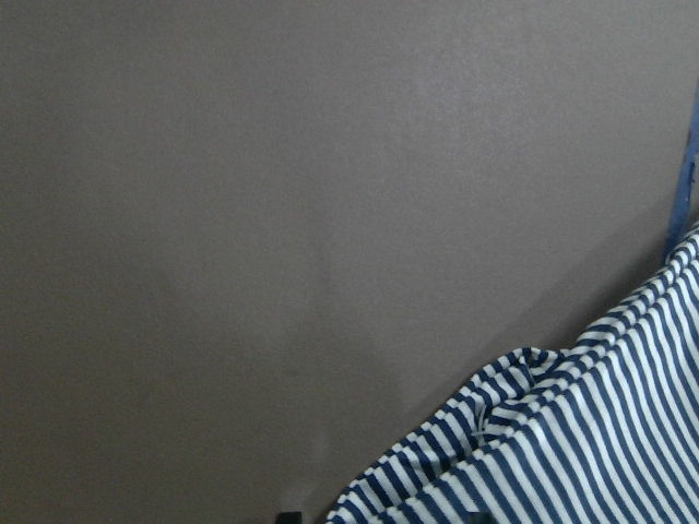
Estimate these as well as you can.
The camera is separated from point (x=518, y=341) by 192 millimeters.
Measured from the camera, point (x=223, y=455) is 156 millimeters away.
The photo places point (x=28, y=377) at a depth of 143 millimeters.
